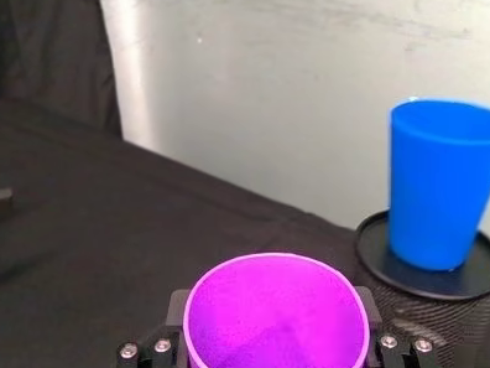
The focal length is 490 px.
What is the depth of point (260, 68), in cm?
82.6
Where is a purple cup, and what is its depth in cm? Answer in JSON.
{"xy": [276, 324], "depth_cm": 16.4}
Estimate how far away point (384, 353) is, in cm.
13.4
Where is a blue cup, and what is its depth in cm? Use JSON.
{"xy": [449, 146], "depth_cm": 22.8}
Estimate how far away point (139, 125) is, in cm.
106.7
